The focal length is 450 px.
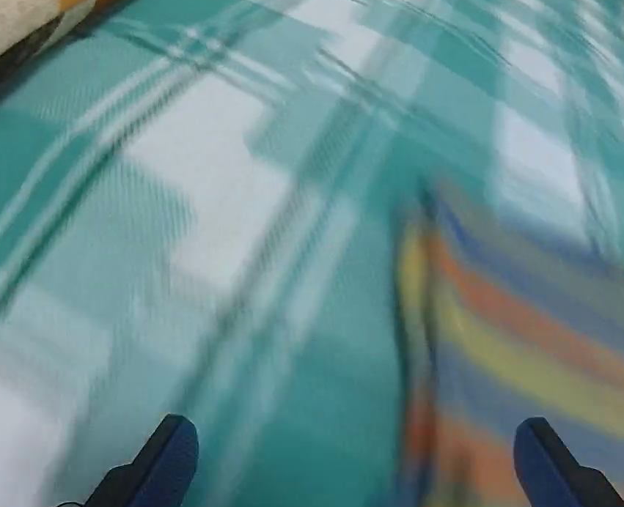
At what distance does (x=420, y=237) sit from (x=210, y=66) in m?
0.142

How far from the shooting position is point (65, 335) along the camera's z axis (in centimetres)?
13.4

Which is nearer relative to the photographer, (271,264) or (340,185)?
(271,264)

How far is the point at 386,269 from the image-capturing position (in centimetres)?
19.1

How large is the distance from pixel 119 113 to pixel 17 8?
0.269ft

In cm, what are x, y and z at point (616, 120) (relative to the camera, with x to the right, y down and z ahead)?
(33.7, -16.1, 41.2)

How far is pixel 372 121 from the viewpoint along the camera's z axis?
9.48 inches

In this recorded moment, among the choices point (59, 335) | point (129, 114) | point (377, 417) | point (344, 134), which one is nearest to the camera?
point (59, 335)

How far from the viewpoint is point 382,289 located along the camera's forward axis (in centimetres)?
18.4

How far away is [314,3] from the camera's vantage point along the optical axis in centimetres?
30.3

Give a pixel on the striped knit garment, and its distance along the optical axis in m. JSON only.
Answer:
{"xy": [542, 401], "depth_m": 0.175}

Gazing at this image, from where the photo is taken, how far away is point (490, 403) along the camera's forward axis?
166 mm

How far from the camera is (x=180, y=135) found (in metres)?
0.192

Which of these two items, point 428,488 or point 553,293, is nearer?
point 428,488

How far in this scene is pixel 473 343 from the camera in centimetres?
17.9

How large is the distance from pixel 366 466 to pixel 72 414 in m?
0.100

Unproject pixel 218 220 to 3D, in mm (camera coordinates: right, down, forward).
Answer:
(-37, -13, 177)

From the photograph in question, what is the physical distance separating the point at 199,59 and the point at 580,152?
29.5cm
